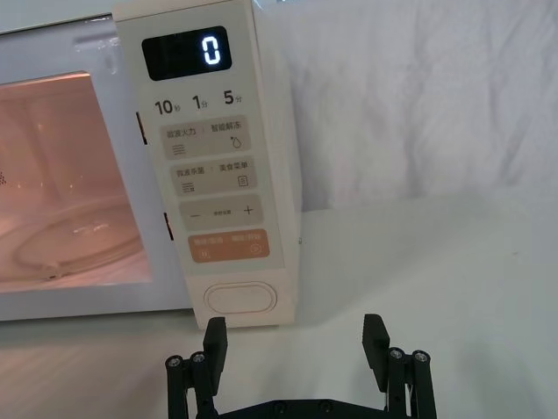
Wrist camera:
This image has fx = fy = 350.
Estimate depth: the button at pixel <241, 298>. A rough figure will do.
267 millimetres or so.
How much distance lies between the button at pixel <241, 298> and the spot at pixel <67, 327>, point to point? A rough figure will do.
~193 millimetres
The spot at pixel <35, 235> — depth? A rough figure will do.
456 millimetres, roughly.
Which is closer to where the photo was taken from, the spot at pixel <334, 357> or the spot at pixel <67, 327>?
Going with the spot at pixel <334, 357>.
depth from camera for the spot at pixel <530, 155>
A rough figure will do.
Maybe 557 millimetres.
